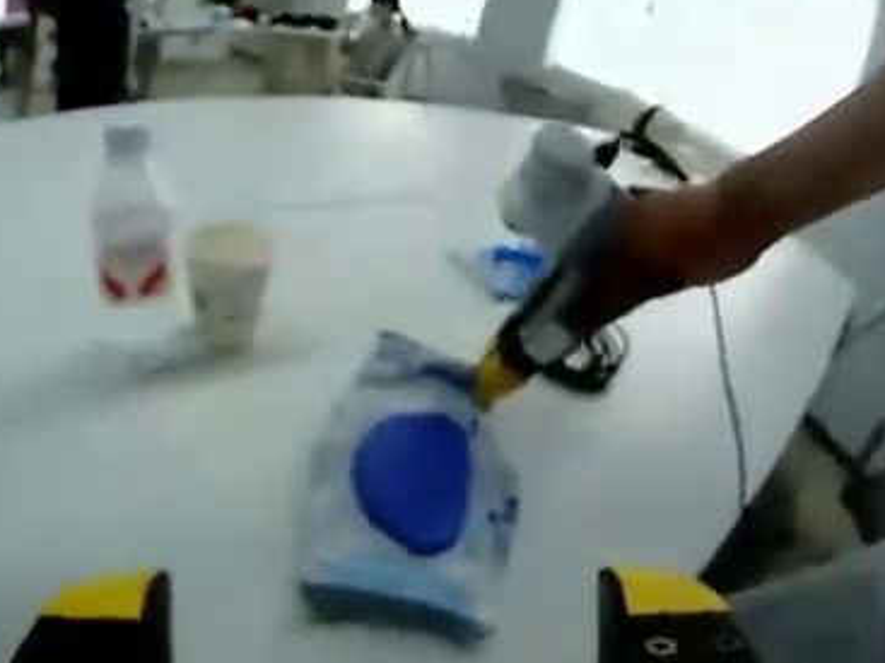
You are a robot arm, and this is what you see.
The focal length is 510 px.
Work out how long the paper cup at pixel (227, 256) is. (Unit: inches)
=> Around 3.8 inches.
Looking at this photo, what's the depth of the paper cup at pixel (227, 256) in inches?
=> Around 13.2 inches.
Distance between the paper cup at pixel (227, 256) and the bottle at pixel (131, 215) please
(Unit: inches)
=> Around 3.1 inches.
